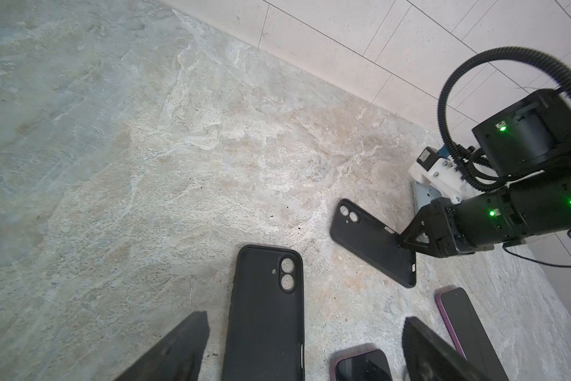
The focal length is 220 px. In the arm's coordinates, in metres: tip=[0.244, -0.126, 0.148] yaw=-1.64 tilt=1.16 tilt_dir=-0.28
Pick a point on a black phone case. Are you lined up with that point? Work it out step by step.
Black phone case: at (264, 355)
Where the gripper would land if it went straight down: (232, 352)
Error right in the picture ≈ 0.030 m
Error up in the picture ≈ -0.001 m
Picture right, in the arm's axes = (cos(yaw), sin(yaw)) = (cos(-1.64), sin(-1.64)) = (-0.069, -0.998)
Picture up, in the arm's axes = (-sin(yaw), cos(yaw)) = (0.998, -0.069)
Move = error right × picture right + error up × picture up = 0.030 × (-0.069, -0.998) + (-0.001) × (0.998, -0.069) = (-0.003, -0.030) m
Goal = tip + move = (0.244, -0.126) + (-0.003, -0.030) = (0.241, -0.156) m
Distance to move = √((-0.003)² + (-0.030)²) = 0.030 m
Lined up (within 0.02 m)? 0.030 ≥ 0.02, so no
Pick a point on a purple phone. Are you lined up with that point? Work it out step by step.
Purple phone: at (472, 343)
Where the gripper would land if it went straight down: (232, 352)
Error right in the picture ≈ 0.335 m
Error up in the picture ≈ 0.017 m
Picture right, in the arm's axes = (cos(yaw), sin(yaw)) = (cos(-1.64), sin(-1.64)) = (-0.069, -0.998)
Picture up, in the arm's axes = (-sin(yaw), cos(yaw)) = (0.998, -0.069)
Move = error right × picture right + error up × picture up = 0.335 × (-0.069, -0.998) + 0.017 × (0.998, -0.069) = (-0.006, -0.336) m
Goal = tip + move = (0.244, -0.126) + (-0.006, -0.336) = (0.238, -0.462) m
Distance to move = √((-0.006)² + (-0.336)²) = 0.336 m
Lined up (within 0.02 m)? 0.336 ≥ 0.02, so no
